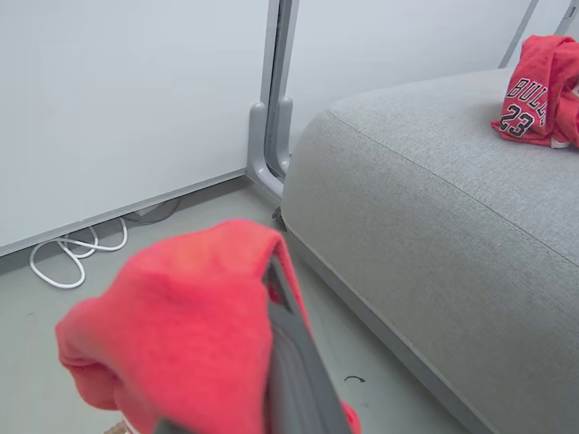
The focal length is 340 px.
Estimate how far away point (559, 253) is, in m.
0.302
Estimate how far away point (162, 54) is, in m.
0.557
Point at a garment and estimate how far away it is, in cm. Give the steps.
Pixel: (565, 106)
Endpoints: (559, 147), (578, 42)
Apparent span = sqrt((578 - 559)**2 + (147 - 42)**2) = 107 px
Physical span ~ 11.3 cm
Distance = focal length * physical span / apparent span = 340 * 11.3 / 107 = 35.9 cm
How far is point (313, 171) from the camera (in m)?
0.523
